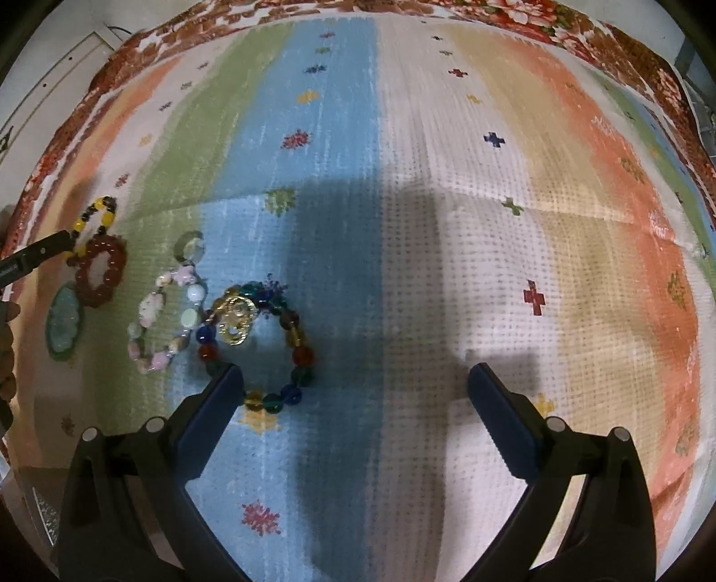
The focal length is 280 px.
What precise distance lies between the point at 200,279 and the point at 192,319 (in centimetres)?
2.4

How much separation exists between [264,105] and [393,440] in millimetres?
262

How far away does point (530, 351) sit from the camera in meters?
0.12

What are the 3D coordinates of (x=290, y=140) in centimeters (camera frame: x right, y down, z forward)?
(-4.8, -10.7, 17.2)

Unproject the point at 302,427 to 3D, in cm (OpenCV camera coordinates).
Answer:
(-2.5, 6.3, 11.4)

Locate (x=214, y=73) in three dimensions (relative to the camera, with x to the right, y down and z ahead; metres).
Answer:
(-0.184, -0.277, 0.234)

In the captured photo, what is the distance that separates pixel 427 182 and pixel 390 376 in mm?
110

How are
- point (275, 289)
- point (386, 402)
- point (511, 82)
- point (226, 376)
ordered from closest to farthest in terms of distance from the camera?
1. point (226, 376)
2. point (386, 402)
3. point (275, 289)
4. point (511, 82)

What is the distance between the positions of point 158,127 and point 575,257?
397 millimetres

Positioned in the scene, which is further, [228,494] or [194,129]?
[194,129]

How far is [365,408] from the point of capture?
0.12 metres

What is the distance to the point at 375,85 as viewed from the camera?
190 millimetres

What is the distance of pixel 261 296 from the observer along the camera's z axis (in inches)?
5.33

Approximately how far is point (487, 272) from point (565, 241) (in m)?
0.07

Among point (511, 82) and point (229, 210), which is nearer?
point (229, 210)

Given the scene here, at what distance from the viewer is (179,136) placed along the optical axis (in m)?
0.19

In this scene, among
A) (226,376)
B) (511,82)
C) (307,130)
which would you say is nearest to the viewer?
(226,376)

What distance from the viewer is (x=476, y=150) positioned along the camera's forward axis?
0.16m

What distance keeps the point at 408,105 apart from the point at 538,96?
0.16 meters

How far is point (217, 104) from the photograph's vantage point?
0.670ft

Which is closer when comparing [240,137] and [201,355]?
[201,355]

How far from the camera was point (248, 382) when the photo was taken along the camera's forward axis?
123 millimetres

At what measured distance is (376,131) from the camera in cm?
16.8
